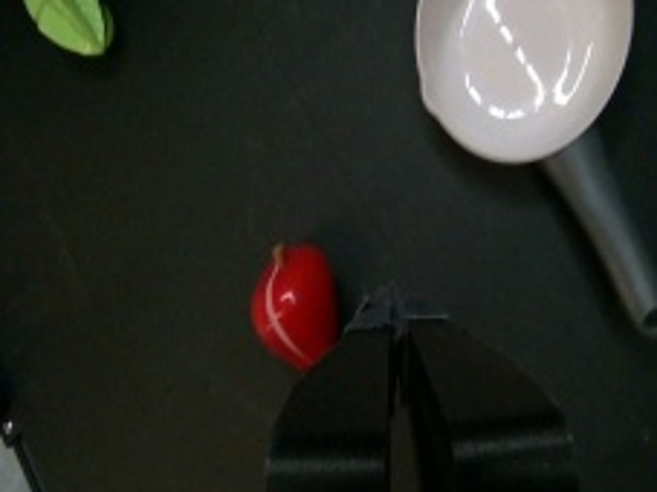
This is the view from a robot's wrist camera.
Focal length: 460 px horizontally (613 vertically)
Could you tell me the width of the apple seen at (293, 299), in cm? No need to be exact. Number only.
5
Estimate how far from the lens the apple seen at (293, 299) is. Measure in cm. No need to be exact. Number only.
27
